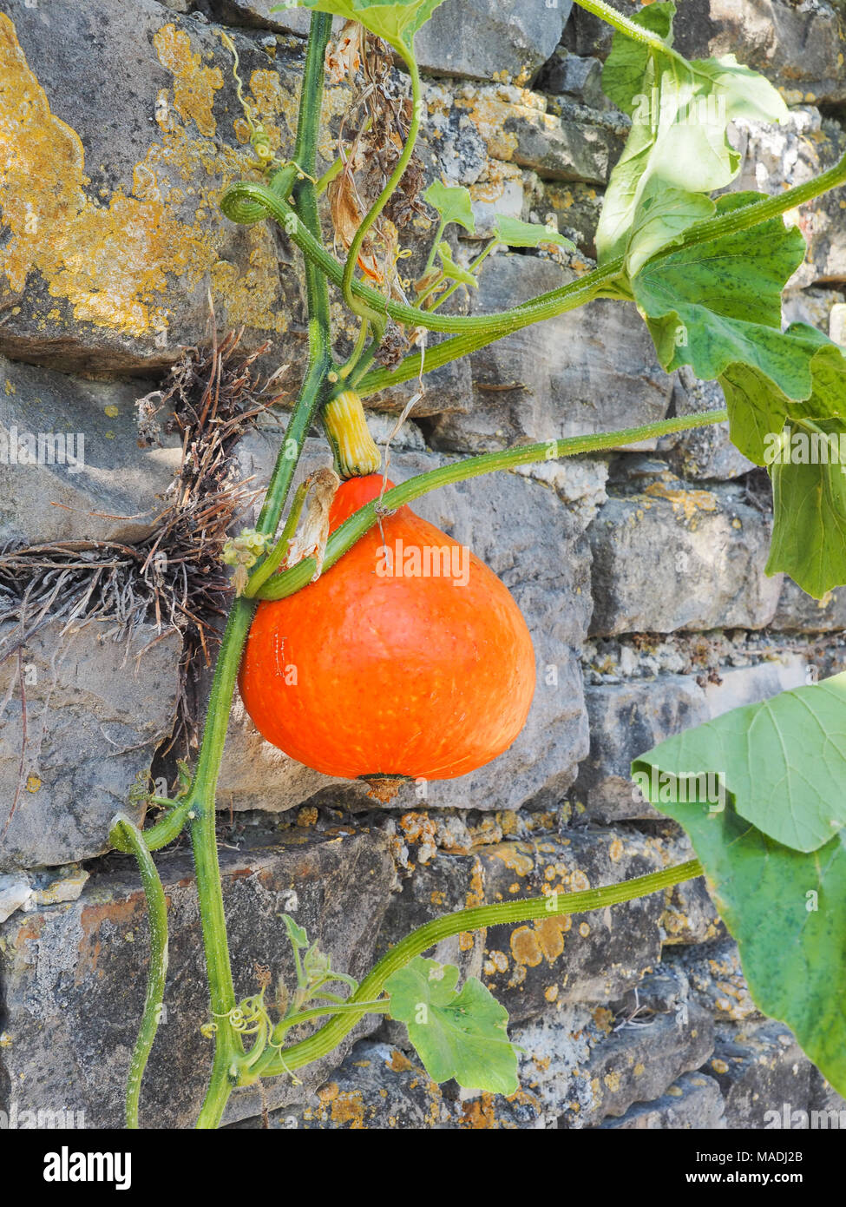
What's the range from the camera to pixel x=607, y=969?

1.144 meters

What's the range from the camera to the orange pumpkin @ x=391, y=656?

0.804 meters

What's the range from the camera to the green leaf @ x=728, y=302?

0.771 meters

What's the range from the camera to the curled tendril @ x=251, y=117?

0.904 meters

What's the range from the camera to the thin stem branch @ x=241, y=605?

0.836 meters

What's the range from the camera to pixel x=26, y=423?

0.869 meters

